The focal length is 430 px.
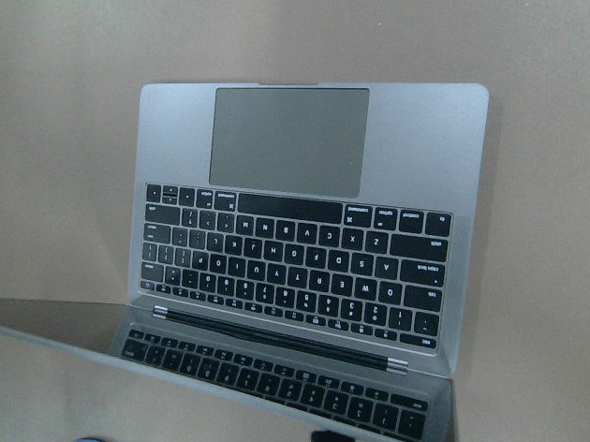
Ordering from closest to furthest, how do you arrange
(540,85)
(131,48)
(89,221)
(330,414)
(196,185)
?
(330,414) → (540,85) → (196,185) → (131,48) → (89,221)

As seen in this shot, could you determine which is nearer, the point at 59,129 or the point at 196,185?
the point at 196,185

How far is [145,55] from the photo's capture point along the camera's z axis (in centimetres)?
41.7

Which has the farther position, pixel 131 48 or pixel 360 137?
pixel 131 48

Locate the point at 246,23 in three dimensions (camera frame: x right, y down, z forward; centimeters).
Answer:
(-4.2, -17.2, 37.7)

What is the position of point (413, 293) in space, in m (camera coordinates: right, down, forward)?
(0.089, 0.055, 0.325)

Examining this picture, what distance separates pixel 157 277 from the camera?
411mm

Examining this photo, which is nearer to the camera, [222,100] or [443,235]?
[443,235]

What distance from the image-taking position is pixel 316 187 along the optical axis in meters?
0.350

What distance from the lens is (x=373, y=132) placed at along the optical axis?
33.2 cm

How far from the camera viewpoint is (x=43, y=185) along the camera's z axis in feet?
1.554

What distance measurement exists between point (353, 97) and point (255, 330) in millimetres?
210

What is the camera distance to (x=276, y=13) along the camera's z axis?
1.202ft

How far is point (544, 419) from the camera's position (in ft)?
0.998

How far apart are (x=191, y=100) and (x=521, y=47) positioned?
0.876 feet

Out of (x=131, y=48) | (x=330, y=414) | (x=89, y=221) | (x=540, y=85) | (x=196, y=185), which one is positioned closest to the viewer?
(x=330, y=414)

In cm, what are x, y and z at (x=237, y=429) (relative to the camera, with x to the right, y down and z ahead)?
(-5.3, 19.1, 39.6)

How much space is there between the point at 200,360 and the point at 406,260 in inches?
6.93

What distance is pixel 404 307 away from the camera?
328 mm

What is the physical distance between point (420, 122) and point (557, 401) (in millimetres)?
219

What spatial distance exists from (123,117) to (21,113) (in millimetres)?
146

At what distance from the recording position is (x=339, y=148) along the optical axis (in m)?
0.342

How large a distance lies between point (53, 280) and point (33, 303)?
1.28 inches
